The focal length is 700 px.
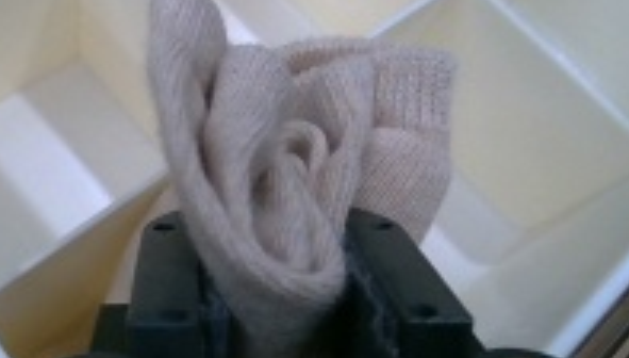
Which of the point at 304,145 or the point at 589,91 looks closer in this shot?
the point at 304,145

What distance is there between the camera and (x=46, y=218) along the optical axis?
0.15m

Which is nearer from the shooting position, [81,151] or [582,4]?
[81,151]

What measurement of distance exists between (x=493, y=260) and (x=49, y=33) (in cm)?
12.3

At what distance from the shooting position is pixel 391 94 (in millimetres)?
102

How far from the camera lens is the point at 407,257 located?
0.276ft

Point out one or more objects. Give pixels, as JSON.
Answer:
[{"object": "rolled beige sock", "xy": [298, 155]}]

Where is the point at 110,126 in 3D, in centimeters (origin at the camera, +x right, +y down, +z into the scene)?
(-5.1, -1.3, 16.9)

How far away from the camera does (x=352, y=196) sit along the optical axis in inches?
3.77

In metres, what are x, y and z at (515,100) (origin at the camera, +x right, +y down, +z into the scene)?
(0.045, -0.018, 0.170)

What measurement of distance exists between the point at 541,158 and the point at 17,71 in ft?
0.41

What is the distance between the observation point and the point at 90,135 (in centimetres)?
16.7

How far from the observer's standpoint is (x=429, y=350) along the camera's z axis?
0.07 meters

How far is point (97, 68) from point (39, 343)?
7.2 cm

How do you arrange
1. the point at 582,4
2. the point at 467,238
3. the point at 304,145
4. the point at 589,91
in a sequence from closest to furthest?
the point at 304,145 → the point at 589,91 → the point at 467,238 → the point at 582,4

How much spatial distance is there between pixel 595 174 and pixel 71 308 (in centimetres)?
11.8

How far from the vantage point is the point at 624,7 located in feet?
0.70

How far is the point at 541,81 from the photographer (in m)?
0.16
